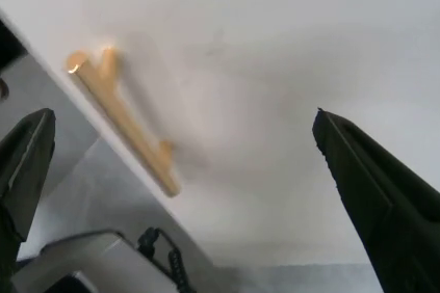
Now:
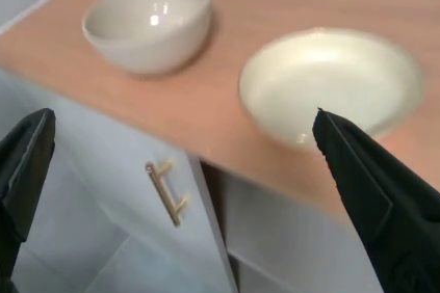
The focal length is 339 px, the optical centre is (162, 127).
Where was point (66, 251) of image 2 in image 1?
[59, 111]
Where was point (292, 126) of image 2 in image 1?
out of view
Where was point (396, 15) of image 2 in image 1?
out of view
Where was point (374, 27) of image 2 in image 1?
out of view
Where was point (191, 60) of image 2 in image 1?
out of view
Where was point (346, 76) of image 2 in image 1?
out of view
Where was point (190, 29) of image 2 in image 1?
out of view
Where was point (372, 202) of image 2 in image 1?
on the gripper
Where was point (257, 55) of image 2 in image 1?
out of view
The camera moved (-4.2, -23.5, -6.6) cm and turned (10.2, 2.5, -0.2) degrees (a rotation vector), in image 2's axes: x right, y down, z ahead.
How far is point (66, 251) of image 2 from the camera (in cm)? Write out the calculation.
Same point in image 1: (59, 111)
Lens distortion: small
Corrected for the turn = (59, 111) rotated by (-10.2, -2.5, 0.2) degrees = (42, 171)
Shift in y = 171 - 251 = -80 px
Pixels from centre = 171 - 127 = 44 px
Depth = (focal length * move down - pixels from centre * move ahead) / shift = (339 * (-23.5) - 44 * (-6.6)) / (-80) = (-7966.5 - (-290.4)) / (-80) = -7676.1 / (-80) = 96.0 cm
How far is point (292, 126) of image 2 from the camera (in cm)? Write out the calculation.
Same point in image 1: out of view, so can't triangulate
Depth: about 28.2 cm
